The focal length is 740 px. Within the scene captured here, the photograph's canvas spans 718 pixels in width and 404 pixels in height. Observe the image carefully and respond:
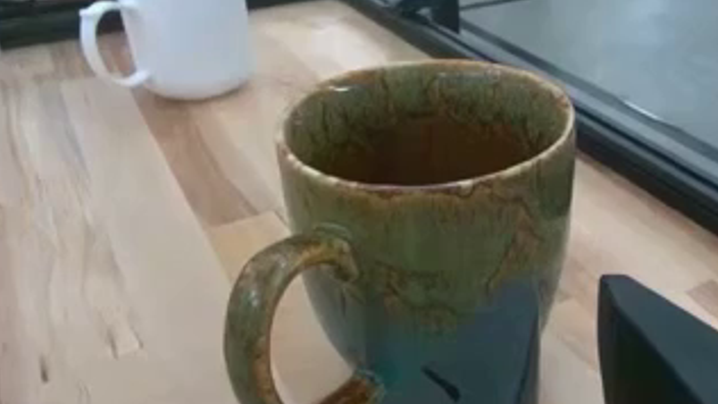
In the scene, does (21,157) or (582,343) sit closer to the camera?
(582,343)

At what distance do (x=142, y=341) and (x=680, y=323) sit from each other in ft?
0.962

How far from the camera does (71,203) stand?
451 mm

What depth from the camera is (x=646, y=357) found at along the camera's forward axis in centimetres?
7.8

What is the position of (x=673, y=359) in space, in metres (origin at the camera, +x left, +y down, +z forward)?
(-0.032, 0.016, 0.072)

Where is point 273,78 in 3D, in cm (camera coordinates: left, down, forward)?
(6.4, -9.8, 59.7)

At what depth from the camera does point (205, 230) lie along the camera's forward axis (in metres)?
0.415

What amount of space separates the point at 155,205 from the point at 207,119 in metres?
0.114

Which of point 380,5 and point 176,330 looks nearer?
point 176,330

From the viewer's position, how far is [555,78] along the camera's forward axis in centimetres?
290.6

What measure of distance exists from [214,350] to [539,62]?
2936mm

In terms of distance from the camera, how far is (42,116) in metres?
0.559

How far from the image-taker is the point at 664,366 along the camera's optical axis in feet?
0.236

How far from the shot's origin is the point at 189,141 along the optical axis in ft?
1.674

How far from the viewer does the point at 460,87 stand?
0.938 ft

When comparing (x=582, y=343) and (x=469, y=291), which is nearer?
(x=469, y=291)

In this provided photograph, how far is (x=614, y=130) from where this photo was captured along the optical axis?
0.445 metres

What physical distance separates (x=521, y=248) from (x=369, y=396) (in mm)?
76

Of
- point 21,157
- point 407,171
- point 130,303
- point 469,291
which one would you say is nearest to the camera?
point 469,291

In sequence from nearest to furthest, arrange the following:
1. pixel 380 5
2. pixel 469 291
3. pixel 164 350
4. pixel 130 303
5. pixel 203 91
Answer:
pixel 469 291, pixel 164 350, pixel 130 303, pixel 203 91, pixel 380 5

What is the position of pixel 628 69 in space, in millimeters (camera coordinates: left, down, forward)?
(-1124, -557, 2928)

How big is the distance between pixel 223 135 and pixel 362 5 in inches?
11.12

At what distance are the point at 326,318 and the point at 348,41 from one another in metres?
0.441
